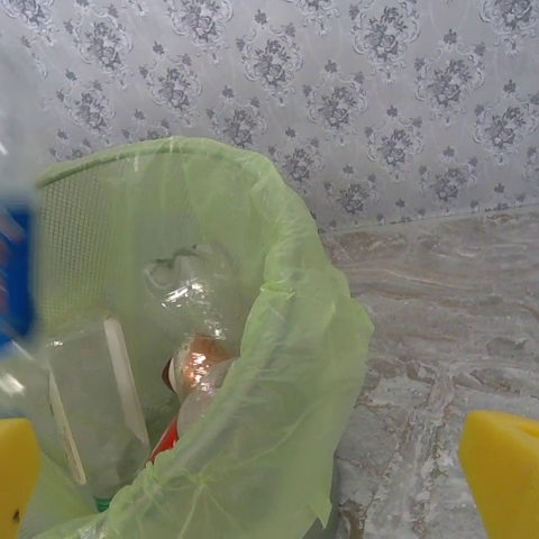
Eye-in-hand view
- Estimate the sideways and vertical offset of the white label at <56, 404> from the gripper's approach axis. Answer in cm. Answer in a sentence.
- Shift 13.9 cm to the left and 15.7 cm down.
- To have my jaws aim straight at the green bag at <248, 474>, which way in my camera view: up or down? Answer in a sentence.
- The answer is down.
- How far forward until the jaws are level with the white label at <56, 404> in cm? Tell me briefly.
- 18.1 cm forward.
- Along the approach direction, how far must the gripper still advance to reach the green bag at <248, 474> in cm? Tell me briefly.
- Around 2.1 cm forward.
